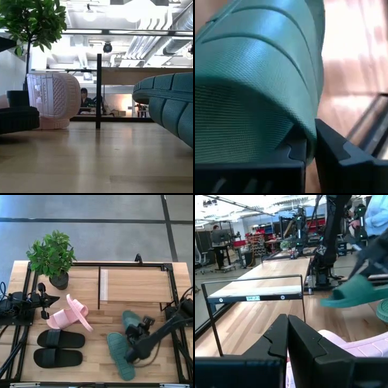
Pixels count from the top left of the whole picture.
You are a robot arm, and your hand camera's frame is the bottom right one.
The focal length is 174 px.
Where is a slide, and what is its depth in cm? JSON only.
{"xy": [366, 293], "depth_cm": 41.7}
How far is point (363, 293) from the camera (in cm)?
41.8
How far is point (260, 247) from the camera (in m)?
4.461
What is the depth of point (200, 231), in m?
4.389
